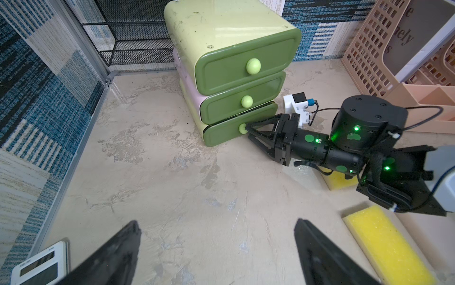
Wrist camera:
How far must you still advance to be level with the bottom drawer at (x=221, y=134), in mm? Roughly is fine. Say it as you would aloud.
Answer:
Two hundred eighty-one millimetres
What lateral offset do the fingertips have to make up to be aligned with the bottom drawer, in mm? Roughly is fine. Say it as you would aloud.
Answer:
Four millimetres right
